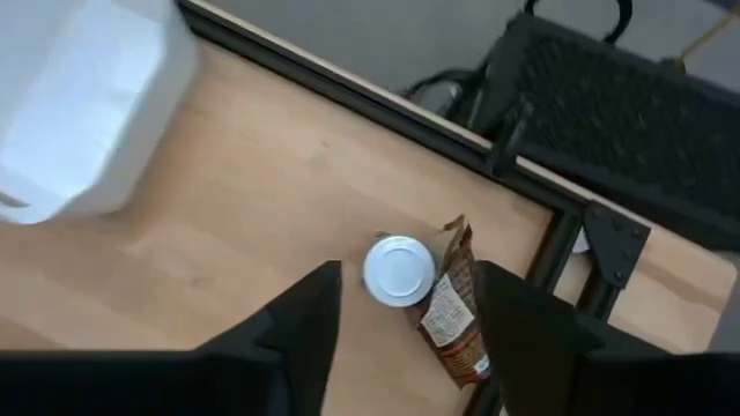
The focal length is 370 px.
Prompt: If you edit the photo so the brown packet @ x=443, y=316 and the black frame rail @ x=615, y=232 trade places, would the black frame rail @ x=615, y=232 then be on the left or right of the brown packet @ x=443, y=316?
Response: Left.

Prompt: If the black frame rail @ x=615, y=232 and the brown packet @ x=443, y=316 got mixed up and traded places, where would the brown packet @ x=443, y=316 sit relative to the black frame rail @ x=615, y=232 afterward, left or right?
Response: Right.

